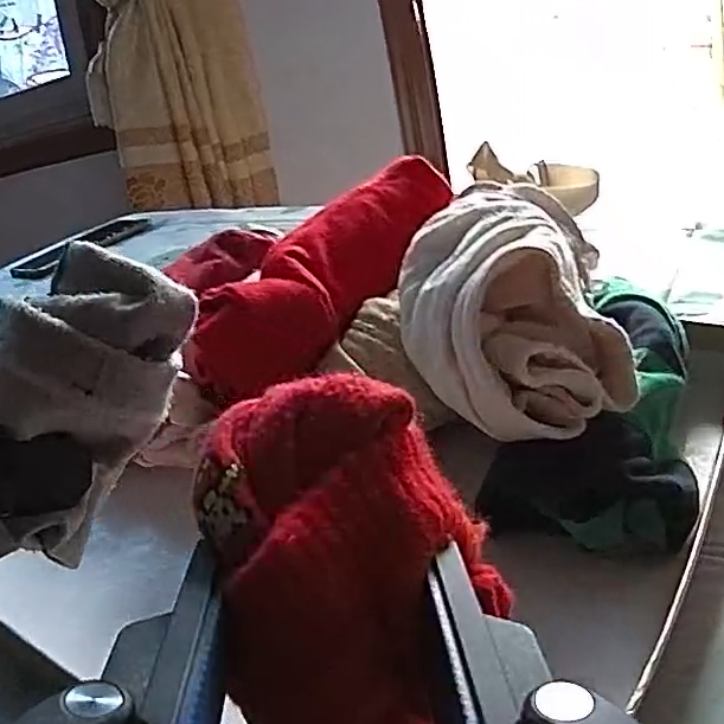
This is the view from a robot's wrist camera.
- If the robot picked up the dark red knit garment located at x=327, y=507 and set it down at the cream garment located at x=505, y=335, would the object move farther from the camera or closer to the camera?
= farther
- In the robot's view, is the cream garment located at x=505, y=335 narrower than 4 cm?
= No
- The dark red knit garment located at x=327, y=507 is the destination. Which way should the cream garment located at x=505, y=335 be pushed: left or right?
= left
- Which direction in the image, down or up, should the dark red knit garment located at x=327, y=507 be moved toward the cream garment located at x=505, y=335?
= up
